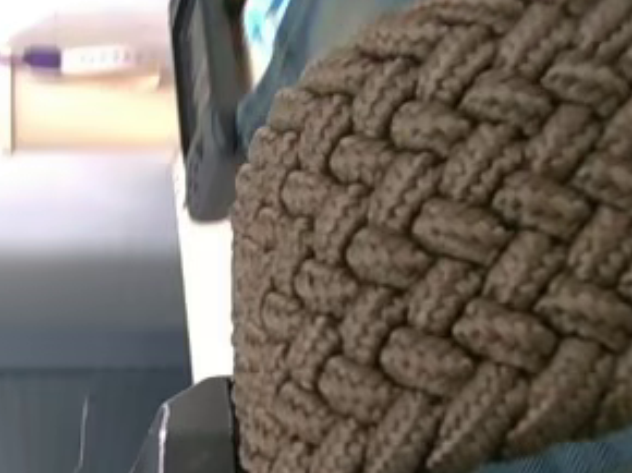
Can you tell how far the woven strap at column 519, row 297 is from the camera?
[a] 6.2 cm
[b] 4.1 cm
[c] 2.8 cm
[a]
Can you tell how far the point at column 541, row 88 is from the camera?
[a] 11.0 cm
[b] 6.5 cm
[b]
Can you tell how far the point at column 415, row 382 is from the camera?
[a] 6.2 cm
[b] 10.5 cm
[a]
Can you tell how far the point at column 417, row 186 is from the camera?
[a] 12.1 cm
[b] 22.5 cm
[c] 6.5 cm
[c]
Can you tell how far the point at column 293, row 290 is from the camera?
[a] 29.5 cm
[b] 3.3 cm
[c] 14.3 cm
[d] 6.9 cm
[d]
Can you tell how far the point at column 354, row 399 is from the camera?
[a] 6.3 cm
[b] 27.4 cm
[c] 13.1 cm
[a]
